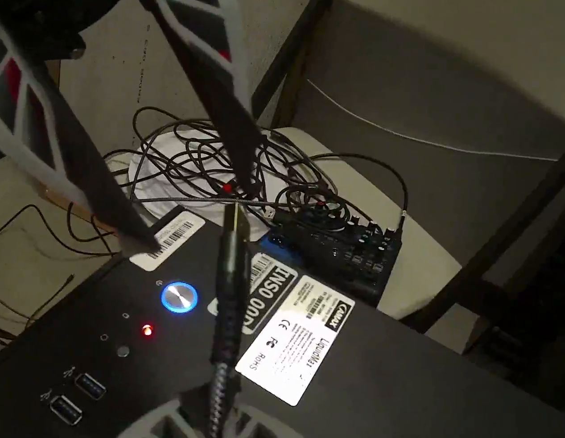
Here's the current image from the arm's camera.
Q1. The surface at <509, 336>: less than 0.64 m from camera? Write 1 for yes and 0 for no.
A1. 0

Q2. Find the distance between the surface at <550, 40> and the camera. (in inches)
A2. Estimated at 20.7 in.

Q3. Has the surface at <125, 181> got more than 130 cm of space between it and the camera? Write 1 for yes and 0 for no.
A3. 0

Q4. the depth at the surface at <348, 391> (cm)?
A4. Estimated at 18.5 cm.

